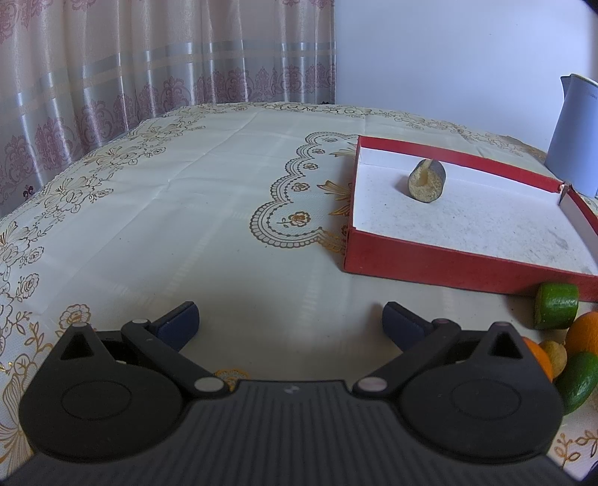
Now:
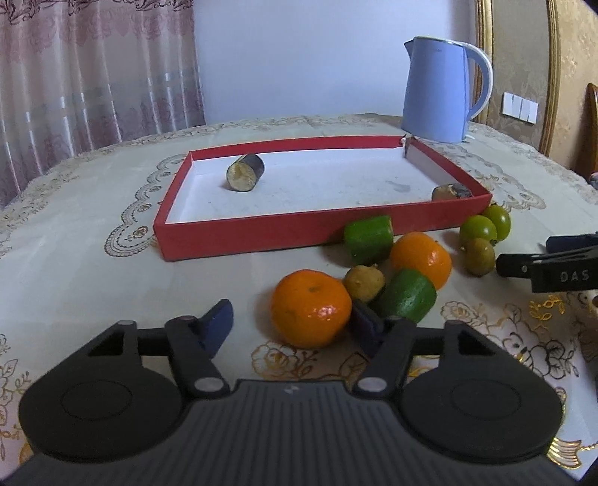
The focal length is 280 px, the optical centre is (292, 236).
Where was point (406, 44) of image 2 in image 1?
[562, 78]
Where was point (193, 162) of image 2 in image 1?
[361, 148]
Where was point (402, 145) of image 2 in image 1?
[559, 191]
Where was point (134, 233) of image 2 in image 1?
[291, 218]
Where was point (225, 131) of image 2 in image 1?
[376, 119]
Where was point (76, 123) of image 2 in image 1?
[201, 72]
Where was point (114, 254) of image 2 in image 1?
[265, 239]
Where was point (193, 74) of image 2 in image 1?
[329, 49]
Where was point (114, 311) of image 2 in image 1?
[270, 324]
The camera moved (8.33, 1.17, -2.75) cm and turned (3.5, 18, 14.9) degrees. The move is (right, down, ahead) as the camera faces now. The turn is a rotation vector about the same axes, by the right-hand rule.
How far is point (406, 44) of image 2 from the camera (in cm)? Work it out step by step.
Same point in image 1: (562, 78)
Lens distortion: too large to triangulate
Depth ≈ 46.9 cm
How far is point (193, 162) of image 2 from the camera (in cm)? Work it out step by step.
Same point in image 1: (361, 148)
Lens distortion: too large to triangulate
Depth ≈ 33.6 cm
